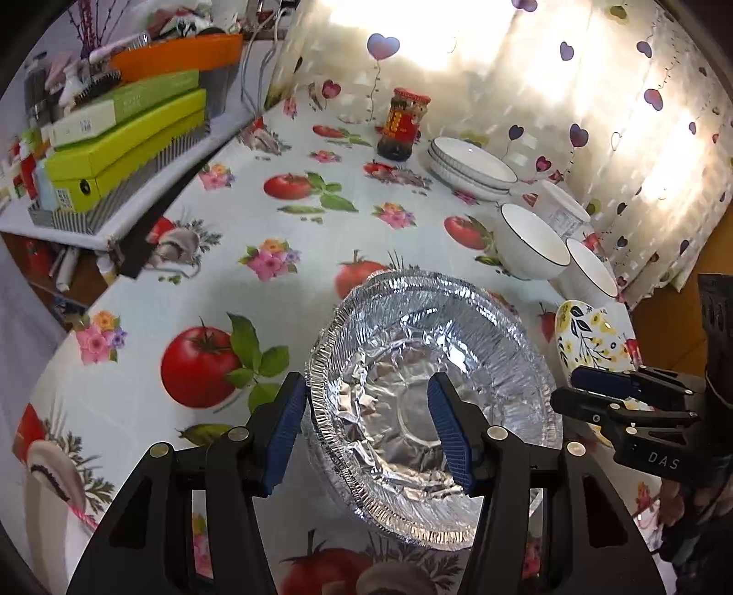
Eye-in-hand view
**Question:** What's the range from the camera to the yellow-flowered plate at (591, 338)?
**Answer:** 27.2 cm

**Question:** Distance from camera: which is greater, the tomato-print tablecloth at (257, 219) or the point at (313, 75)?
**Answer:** The point at (313, 75)

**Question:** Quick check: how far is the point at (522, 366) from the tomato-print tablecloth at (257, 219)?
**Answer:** 29.9 cm

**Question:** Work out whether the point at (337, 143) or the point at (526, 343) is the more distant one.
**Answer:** The point at (337, 143)

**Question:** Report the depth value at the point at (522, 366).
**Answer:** 19.7 cm

